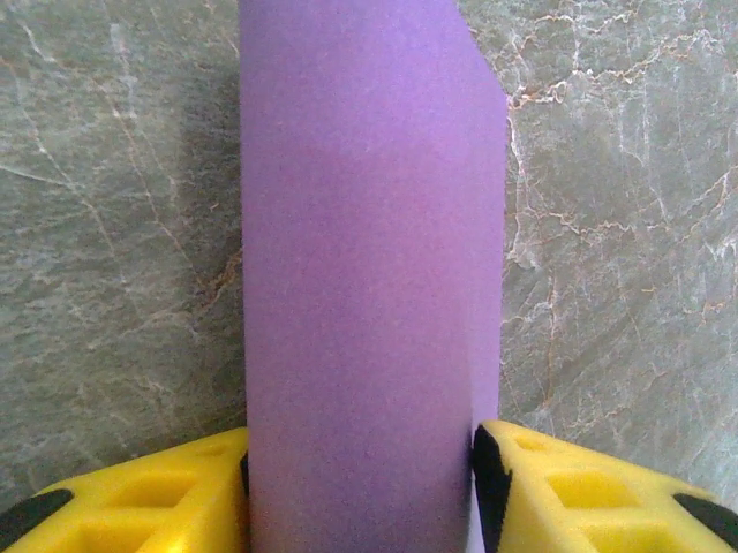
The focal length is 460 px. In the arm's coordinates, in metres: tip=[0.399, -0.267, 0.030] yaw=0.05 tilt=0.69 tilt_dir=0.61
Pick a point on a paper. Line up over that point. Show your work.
Paper: at (369, 230)
Spot straight below the gripper: (369, 445)
Offset right in the image: about -0.013 m
Offset up in the image: about 0.044 m
Image right, in the arm's axes = (cos(yaw), sin(yaw)) = (cos(0.05), sin(0.05)) = (0.999, 0.050)
Image up, in the arm's axes = (-sin(yaw), cos(yaw)) = (-0.050, 0.999)
Move = offset right * image right + offset up * image up = -0.013 * (0.999, 0.050) + 0.044 * (-0.050, 0.999) = (-0.015, 0.043) m
New position = tip + move = (0.399, -0.267) + (-0.015, 0.043) = (0.384, -0.224) m
Distance to move = sqrt((-0.015)^2 + 0.043^2) = 0.046 m
Lined up to begin with (within 0.02 m)? 0.046 >= 0.02, so no
